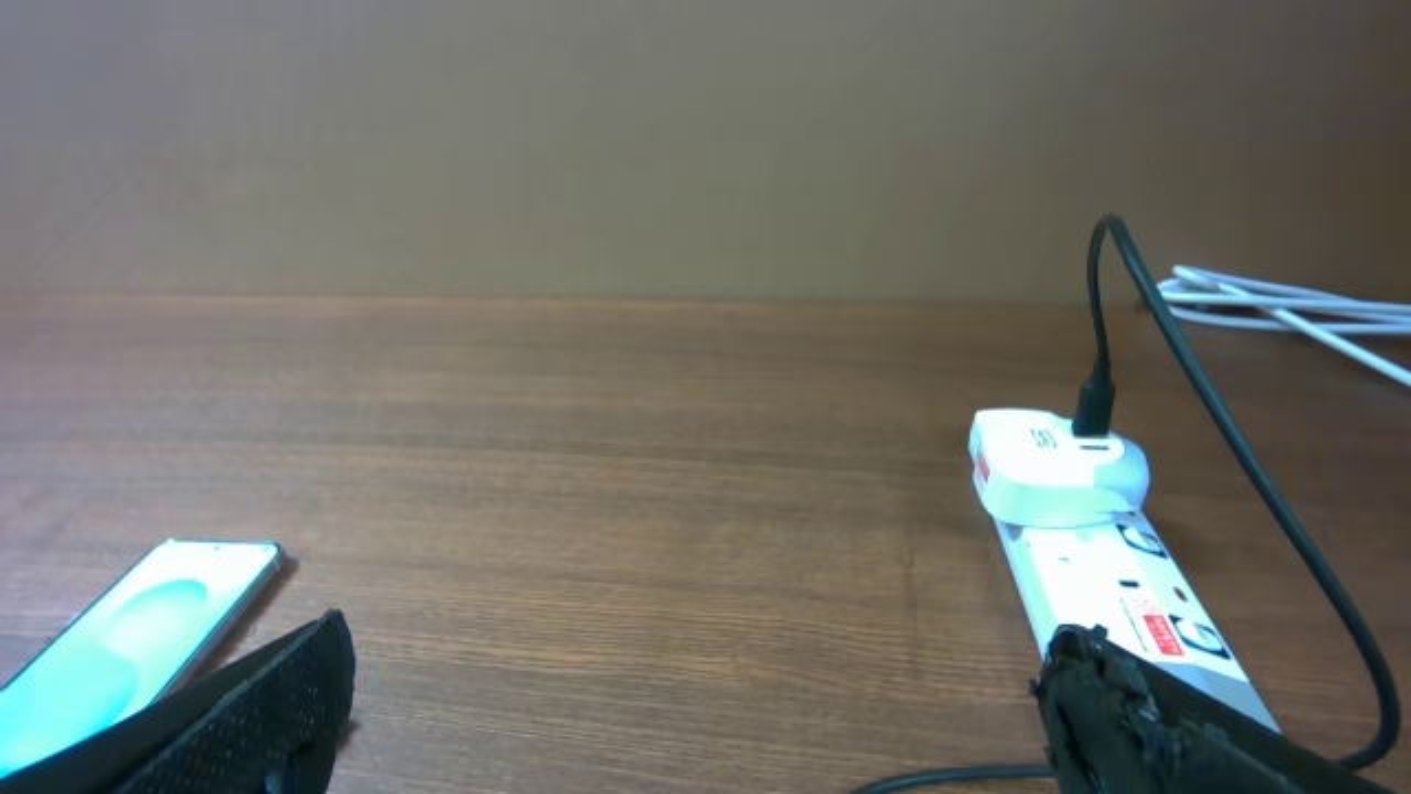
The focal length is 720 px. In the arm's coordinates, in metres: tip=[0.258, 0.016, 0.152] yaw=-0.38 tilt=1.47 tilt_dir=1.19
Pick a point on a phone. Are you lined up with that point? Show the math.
Phone: pixel (128, 649)
Spot straight below the gripper: below the picture
Offset right in the picture ≈ -0.242 m
Offset up in the picture ≈ 0.136 m
Picture right, in the arm's axes = (cos(yaw), sin(yaw)) = (cos(-0.38), sin(-0.38)) = (0.929, -0.371)
Picture up, in the arm's axes = (-sin(yaw), cos(yaw)) = (0.371, 0.929)
Move = offset right · picture right + offset up · picture up = -0.242 · (0.929, -0.371) + 0.136 · (0.371, 0.929) = (-0.174, 0.216) m
New position = tip + move = (0.258, 0.016) + (-0.174, 0.216) = (0.084, 0.232) m
Length of the move = √((-0.174)² + 0.216²) = 0.277 m
Lined up (within 0.02 m)? 0.277 ≥ 0.02, so no
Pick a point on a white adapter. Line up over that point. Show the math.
White adapter: pixel (1054, 481)
Spot straight below the gripper: below the picture
Offset right in the picture ≈ 0.154 m
Offset up in the picture ≈ 0.189 m
Picture right, in the arm's axes = (cos(yaw), sin(yaw)) = (cos(-0.38), sin(-0.38)) = (0.929, -0.371)
Picture up, in the arm's axes = (-sin(yaw), cos(yaw)) = (0.371, 0.929)
Move = offset right · picture right + offset up · picture up = 0.154 · (0.929, -0.371) + 0.189 · (0.371, 0.929) = (0.213, 0.118) m
New position = tip + move = (0.258, 0.016) + (0.213, 0.118) = (0.471, 0.134) m
Length of the move = √(0.213² + 0.118²) = 0.244 m
Already lined up (within 0.02 m)? 0.244 ≥ 0.02, so no
